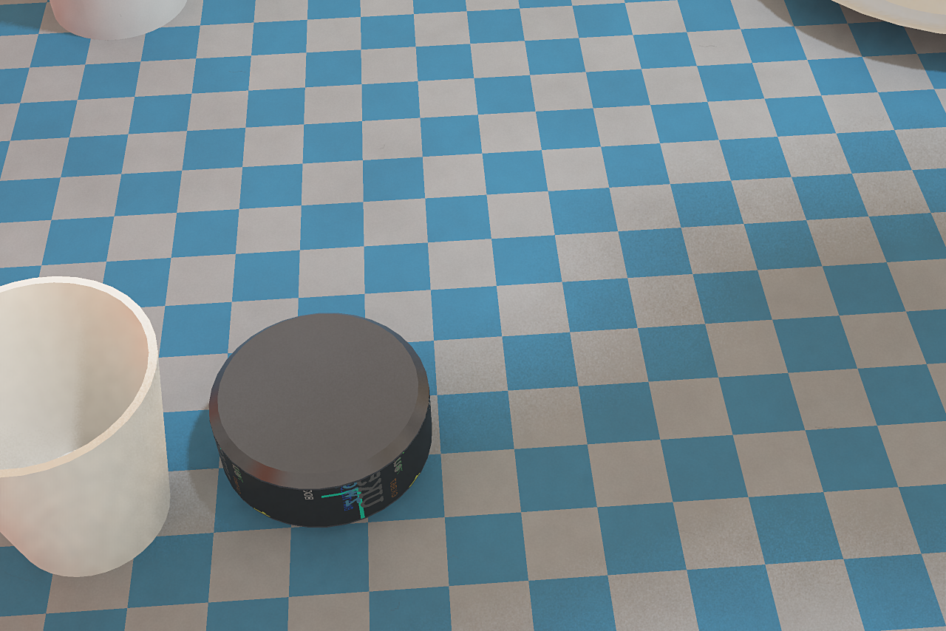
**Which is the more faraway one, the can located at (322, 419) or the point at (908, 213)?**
the point at (908, 213)

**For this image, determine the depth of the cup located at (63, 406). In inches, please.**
about 19.0in

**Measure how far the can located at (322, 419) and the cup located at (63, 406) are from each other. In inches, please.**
about 4.1in

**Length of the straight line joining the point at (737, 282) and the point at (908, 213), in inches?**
about 3.8in

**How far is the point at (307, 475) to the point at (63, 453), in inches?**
about 4.4in

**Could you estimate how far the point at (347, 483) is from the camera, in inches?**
about 17.9in

